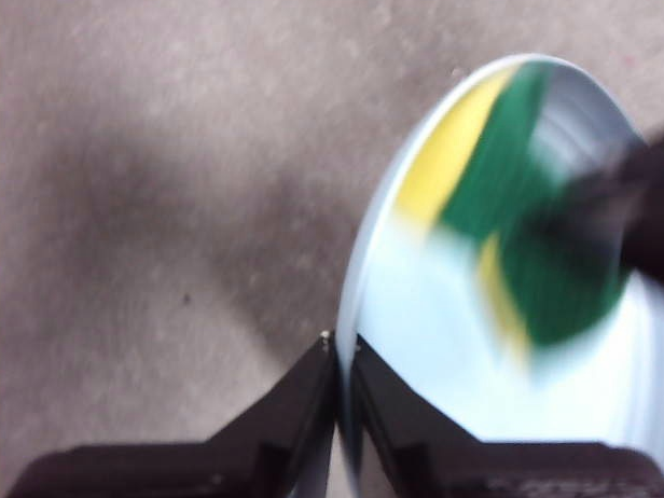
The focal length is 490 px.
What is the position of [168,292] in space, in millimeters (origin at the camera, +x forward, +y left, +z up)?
(250, 83, -22)

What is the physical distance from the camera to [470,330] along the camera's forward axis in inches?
6.31

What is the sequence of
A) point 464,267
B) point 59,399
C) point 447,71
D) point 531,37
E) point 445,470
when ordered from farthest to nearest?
point 531,37 → point 447,71 → point 59,399 → point 464,267 → point 445,470

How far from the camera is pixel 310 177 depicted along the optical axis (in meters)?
0.290

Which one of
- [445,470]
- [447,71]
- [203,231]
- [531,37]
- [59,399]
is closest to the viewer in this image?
[445,470]

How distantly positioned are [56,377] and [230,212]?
11.4cm

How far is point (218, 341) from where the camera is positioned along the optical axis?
251 mm

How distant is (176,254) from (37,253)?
0.211ft

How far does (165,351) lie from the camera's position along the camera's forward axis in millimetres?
243

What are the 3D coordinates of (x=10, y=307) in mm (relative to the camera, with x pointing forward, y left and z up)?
(235, 152, -28)

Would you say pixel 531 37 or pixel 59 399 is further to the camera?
pixel 531 37

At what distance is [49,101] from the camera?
26.6 centimetres

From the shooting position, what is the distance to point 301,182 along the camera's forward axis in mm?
287

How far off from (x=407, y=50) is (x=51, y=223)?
9.74 inches

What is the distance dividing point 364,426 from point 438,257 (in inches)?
2.78

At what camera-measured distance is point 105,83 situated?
0.276 metres

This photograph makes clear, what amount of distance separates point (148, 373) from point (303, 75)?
0.198 meters

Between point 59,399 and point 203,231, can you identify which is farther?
point 203,231

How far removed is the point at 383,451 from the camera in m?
0.079

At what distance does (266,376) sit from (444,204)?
0.478 ft

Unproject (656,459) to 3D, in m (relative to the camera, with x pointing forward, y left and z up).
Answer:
(0.187, -0.126, -0.082)

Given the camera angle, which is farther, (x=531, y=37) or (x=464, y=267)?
(x=531, y=37)

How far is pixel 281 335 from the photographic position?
0.261 m
